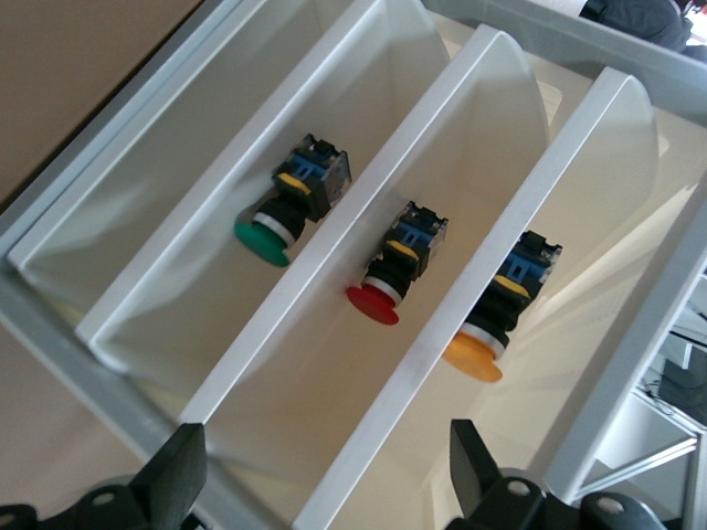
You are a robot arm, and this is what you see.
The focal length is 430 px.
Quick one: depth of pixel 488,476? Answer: 4.5 in, roughly.
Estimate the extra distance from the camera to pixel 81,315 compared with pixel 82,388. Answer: 1.3 in farther.
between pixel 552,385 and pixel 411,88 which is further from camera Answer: That's pixel 411,88.
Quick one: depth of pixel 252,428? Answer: That's 9.0 in.
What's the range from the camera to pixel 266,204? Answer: Roughly 10.1 in.
